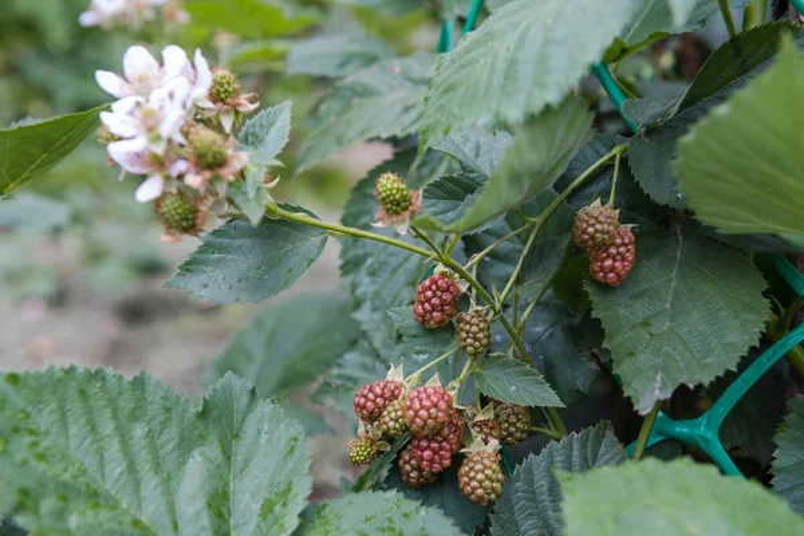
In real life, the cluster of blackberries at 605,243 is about 2.9 cm long.
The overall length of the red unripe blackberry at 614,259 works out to 2.0 cm.
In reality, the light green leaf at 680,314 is 6.0 cm wide.
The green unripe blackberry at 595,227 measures 1.6 cm across.
